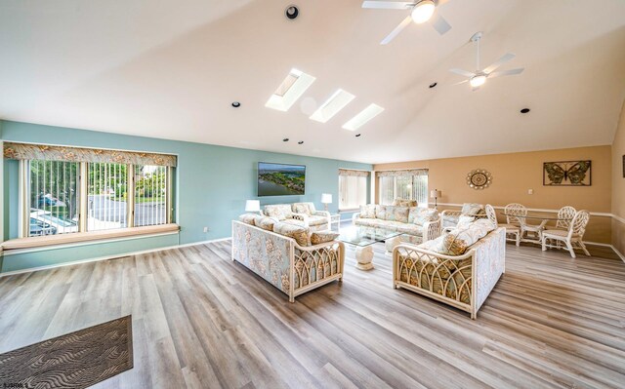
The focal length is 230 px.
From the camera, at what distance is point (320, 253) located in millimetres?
3066

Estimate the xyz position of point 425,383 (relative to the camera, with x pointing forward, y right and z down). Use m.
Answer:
(1.61, 0.80, 1.34)

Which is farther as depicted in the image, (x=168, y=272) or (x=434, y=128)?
(x=434, y=128)

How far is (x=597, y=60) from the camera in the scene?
11.1 ft

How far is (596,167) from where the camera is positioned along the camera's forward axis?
17.3 ft

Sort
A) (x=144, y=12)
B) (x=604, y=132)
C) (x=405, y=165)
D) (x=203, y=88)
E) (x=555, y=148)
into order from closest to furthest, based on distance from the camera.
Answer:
(x=144, y=12)
(x=203, y=88)
(x=604, y=132)
(x=555, y=148)
(x=405, y=165)

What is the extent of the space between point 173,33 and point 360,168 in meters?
7.31

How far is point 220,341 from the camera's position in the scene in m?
2.05

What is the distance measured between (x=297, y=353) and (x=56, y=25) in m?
3.70

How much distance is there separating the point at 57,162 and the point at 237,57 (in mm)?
3815

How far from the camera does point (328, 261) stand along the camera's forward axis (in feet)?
10.5

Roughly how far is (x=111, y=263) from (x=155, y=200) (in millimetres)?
1493

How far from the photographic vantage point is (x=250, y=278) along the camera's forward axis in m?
3.41

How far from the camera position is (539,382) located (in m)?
1.63

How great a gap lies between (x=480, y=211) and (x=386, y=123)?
135 inches

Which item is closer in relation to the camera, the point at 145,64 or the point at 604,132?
the point at 145,64

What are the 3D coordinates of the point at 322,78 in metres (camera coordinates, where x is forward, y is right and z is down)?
(3.62, 0.16, -1.85)

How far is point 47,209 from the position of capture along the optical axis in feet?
12.9

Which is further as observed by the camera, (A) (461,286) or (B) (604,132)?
(B) (604,132)

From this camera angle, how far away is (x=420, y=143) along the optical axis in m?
6.62

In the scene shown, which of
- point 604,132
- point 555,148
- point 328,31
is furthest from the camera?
point 555,148

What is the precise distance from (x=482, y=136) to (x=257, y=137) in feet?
18.3

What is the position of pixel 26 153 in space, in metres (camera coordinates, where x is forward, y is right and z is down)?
(3.64, -4.57, -0.66)
